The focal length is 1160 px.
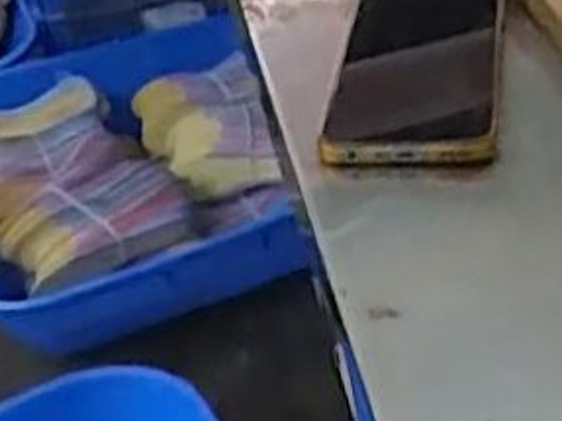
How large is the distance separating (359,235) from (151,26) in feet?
4.707

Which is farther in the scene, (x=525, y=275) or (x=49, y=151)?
(x=49, y=151)

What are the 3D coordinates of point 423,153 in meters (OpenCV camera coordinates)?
(0.058, -0.023, 0.471)

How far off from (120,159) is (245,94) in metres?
0.190

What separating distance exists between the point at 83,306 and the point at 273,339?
0.221 meters

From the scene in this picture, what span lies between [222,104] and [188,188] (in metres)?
0.183

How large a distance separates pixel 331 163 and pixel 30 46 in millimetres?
1444

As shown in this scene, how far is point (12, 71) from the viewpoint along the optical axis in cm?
173.6

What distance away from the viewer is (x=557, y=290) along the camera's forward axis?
16.09 inches

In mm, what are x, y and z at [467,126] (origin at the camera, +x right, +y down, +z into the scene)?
(76, -34, 470)

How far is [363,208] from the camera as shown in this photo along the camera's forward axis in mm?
458

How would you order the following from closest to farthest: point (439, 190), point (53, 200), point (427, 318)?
point (427, 318), point (439, 190), point (53, 200)

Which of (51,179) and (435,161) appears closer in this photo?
(435,161)

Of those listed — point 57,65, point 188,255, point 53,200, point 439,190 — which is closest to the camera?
point 439,190

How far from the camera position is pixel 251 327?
1.373 metres

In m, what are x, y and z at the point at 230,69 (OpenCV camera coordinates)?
(-0.073, -0.203, 1.680)

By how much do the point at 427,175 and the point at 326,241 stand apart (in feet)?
0.174

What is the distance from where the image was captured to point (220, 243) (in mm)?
1353

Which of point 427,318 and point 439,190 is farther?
point 439,190

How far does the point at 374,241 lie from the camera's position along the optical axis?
0.436 metres

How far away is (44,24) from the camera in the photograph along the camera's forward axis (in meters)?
1.875

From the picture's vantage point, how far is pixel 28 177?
1565 mm

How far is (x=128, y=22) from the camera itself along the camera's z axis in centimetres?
184.3
